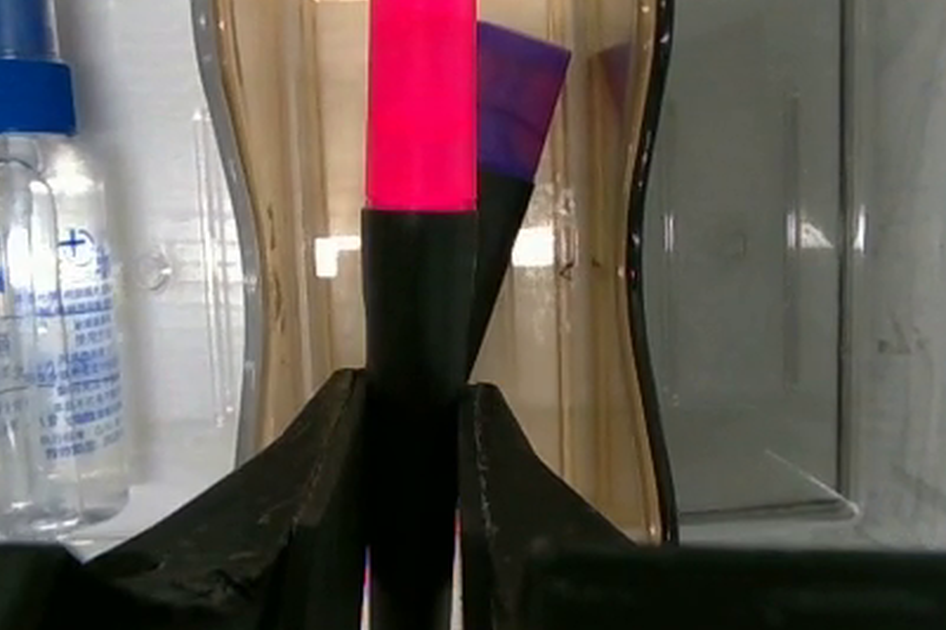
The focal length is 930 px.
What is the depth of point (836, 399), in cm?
24.0
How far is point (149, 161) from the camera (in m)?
0.230
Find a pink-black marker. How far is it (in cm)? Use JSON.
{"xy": [423, 43], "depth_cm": 12.0}
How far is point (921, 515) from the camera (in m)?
0.218
